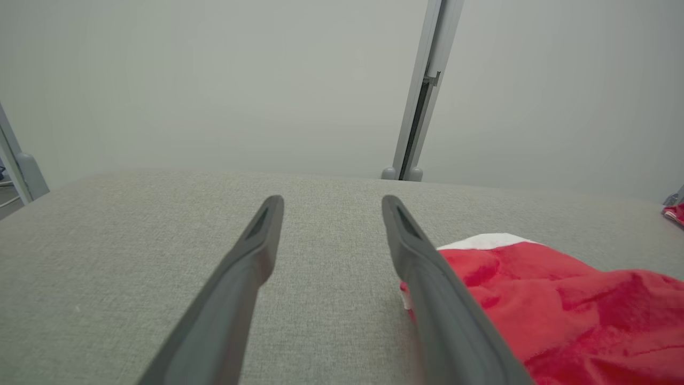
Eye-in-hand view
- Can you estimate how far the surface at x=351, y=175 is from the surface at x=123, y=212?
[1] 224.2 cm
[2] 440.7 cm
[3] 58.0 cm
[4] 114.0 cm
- 3
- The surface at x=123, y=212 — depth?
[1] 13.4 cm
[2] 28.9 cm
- 2
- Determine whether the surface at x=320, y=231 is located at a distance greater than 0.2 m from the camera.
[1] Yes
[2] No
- 1
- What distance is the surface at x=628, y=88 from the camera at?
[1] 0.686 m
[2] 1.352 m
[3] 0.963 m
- 1
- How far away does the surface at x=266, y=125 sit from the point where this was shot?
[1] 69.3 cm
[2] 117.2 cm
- 1
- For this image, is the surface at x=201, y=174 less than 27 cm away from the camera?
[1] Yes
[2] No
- 2
